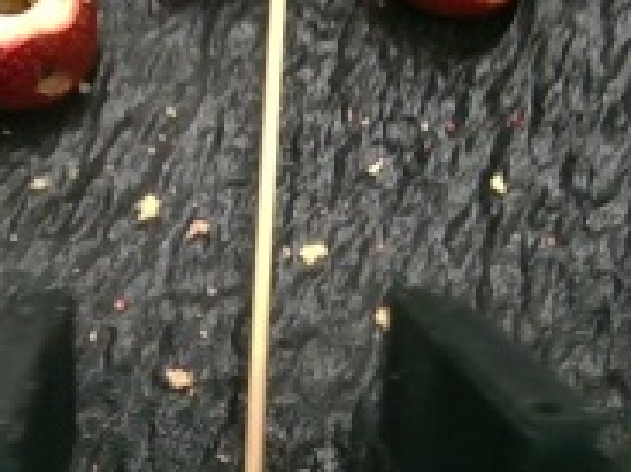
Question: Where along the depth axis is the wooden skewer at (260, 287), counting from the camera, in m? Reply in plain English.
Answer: Along the camera's viewing axis, the wooden skewer at (260, 287) is 0.127 m out.

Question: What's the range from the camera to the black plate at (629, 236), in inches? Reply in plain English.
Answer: Relative to the camera, the black plate at (629, 236) sits at a depth of 5.5 in.

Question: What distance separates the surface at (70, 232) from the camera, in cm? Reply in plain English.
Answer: The depth of the surface at (70, 232) is 12.6 cm.

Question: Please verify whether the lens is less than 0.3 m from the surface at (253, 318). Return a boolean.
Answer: true

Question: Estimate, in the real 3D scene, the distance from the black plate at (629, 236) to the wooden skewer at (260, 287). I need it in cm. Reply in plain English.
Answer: Straight-line distance, the black plate at (629, 236) to the wooden skewer at (260, 287): 6.3 cm.

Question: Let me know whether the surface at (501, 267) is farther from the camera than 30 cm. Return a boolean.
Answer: false

